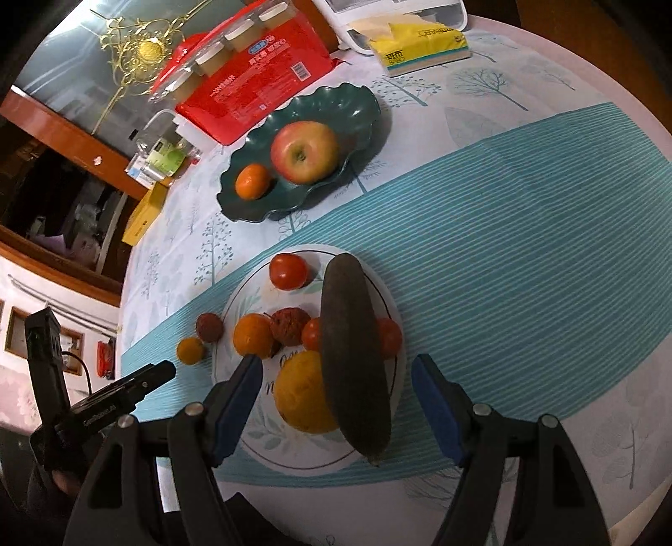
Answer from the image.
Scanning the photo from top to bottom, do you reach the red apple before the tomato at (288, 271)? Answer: yes
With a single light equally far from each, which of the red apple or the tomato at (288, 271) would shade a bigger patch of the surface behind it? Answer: the red apple
